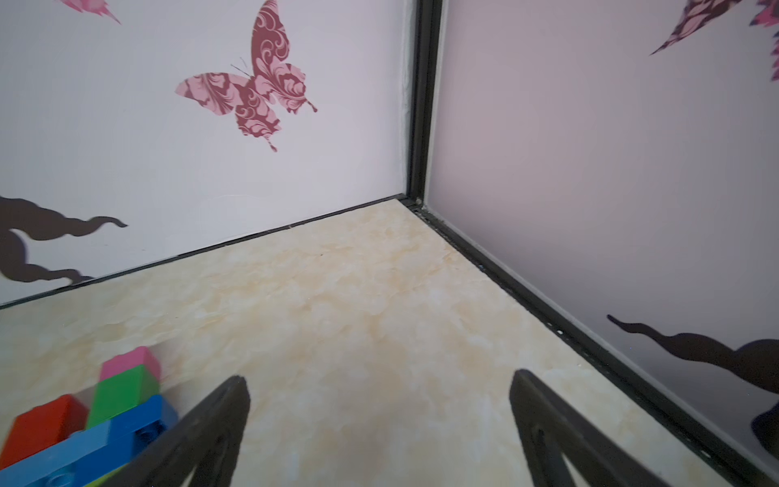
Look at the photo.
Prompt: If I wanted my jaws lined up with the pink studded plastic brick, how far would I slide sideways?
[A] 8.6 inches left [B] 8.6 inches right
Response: [A] 8.6 inches left

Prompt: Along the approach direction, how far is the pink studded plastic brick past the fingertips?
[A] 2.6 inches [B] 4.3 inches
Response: [B] 4.3 inches

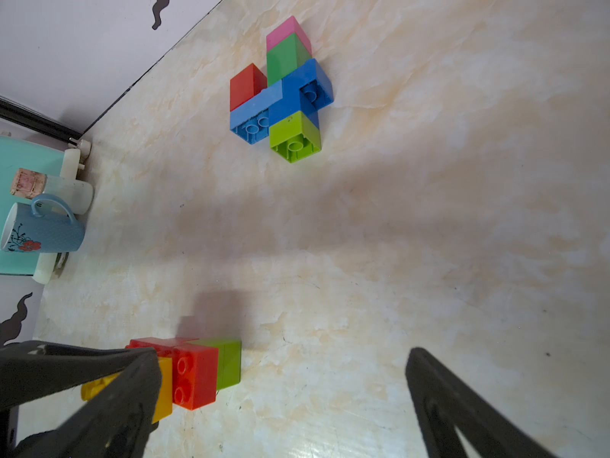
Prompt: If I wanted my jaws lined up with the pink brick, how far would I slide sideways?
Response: 0.1 inches right

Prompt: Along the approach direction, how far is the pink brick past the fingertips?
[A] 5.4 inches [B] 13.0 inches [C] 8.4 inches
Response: [C] 8.4 inches

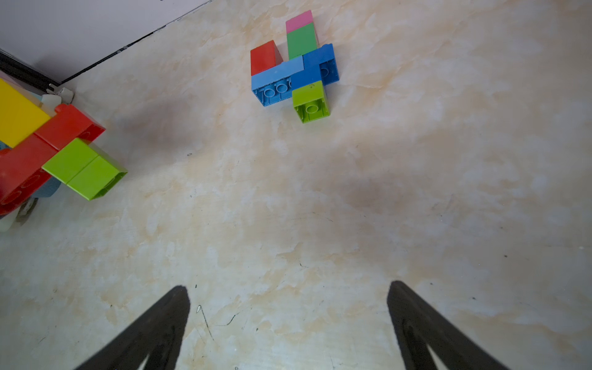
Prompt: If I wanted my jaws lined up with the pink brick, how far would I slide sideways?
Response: 0.6 inches right

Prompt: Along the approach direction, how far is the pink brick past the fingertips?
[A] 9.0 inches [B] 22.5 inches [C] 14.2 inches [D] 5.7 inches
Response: [A] 9.0 inches

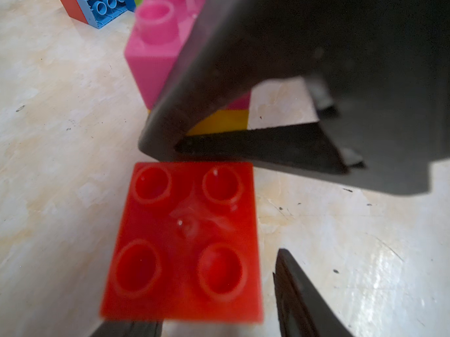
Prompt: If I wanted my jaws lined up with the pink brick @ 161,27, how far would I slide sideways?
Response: 0.5 inches left

